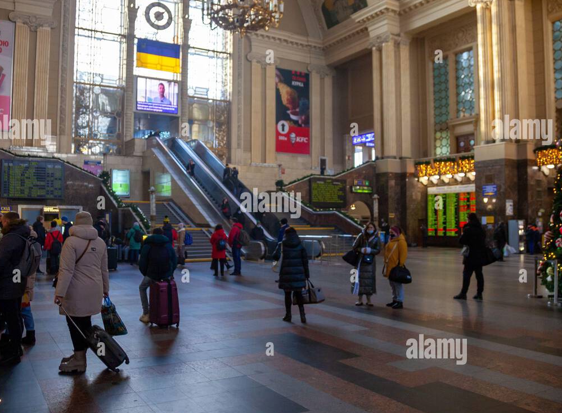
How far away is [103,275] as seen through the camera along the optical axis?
4746mm

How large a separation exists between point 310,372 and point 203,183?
1869 cm

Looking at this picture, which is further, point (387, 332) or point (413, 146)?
point (413, 146)

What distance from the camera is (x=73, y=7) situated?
27.5 meters

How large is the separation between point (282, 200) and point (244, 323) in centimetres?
1696

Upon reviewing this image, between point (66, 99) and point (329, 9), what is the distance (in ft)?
57.9

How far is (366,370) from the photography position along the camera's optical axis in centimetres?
464

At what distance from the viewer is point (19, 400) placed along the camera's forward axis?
375cm

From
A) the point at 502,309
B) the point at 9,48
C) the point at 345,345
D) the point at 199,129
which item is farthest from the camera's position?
the point at 199,129

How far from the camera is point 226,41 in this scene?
105 feet

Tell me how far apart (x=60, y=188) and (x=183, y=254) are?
8914 mm

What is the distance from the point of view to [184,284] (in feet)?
36.0

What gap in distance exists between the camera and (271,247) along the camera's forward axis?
1726cm

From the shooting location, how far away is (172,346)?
219 inches

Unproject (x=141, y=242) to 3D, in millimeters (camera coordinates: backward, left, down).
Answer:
(-15558, 4454, 1163)

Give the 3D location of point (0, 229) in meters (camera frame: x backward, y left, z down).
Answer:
(-5.94, 3.44, 0.28)

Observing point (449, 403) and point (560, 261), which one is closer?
point (449, 403)

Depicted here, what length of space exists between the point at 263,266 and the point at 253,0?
1042 centimetres

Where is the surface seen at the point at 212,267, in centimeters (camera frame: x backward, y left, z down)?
(-1291, 180, 162)

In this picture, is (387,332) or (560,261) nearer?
(387,332)

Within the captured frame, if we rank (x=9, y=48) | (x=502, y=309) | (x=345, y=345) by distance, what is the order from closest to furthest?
1. (x=345, y=345)
2. (x=502, y=309)
3. (x=9, y=48)

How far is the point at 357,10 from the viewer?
31.2 meters

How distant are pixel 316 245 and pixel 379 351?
1269 cm
